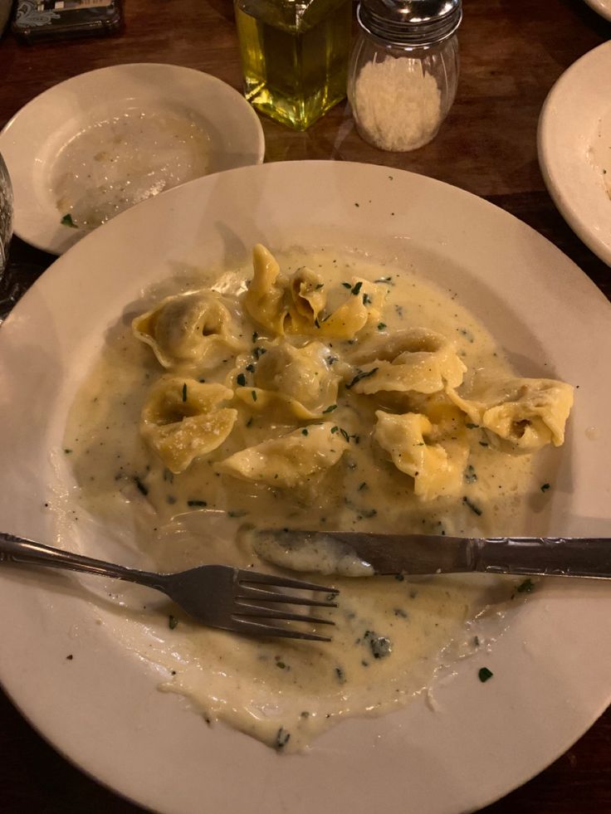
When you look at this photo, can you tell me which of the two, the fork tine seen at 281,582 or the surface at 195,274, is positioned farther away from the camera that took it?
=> The surface at 195,274
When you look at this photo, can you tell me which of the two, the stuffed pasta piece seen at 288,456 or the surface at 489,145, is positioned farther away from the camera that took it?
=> The surface at 489,145
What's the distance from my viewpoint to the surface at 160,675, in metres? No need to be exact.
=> About 0.36 m
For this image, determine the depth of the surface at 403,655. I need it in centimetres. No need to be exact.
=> About 37 cm
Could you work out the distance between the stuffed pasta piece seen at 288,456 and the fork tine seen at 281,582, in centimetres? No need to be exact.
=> About 6 cm
